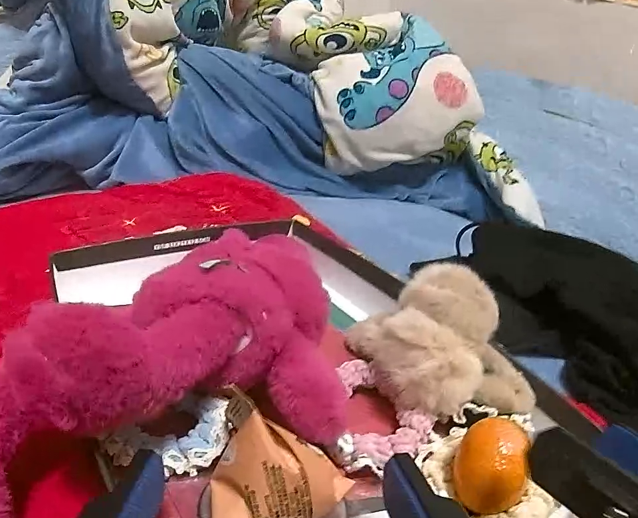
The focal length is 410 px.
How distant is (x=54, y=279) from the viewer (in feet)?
0.72

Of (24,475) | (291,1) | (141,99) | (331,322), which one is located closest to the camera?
(24,475)

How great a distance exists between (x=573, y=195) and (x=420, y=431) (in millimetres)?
820

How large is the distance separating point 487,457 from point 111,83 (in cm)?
73.5

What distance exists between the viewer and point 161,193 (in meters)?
0.54

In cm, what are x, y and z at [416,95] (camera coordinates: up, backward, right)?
(32.2, -73.2, 19.1)

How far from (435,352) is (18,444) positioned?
0.18m

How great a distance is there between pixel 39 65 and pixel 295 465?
0.74 m

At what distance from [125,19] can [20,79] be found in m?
0.21

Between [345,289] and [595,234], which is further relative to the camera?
[595,234]

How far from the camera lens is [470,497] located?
4.98 inches

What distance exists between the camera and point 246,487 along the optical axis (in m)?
0.10

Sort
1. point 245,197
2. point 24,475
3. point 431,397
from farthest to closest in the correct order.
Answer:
point 245,197
point 431,397
point 24,475

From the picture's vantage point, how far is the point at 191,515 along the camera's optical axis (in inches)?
4.74

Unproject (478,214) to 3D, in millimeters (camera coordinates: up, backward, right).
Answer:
(109, -833, 342)

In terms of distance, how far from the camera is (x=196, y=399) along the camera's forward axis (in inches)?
6.29

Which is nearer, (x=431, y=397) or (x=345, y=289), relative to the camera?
(x=431, y=397)

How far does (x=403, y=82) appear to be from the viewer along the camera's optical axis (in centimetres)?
73.2

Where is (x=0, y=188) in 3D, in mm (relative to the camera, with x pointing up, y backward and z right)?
(144, -496, -490)

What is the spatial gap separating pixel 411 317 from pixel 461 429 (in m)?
0.06

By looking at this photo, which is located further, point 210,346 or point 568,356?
point 568,356

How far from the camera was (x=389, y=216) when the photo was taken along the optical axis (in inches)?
26.02

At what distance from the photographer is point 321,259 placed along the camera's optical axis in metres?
0.34
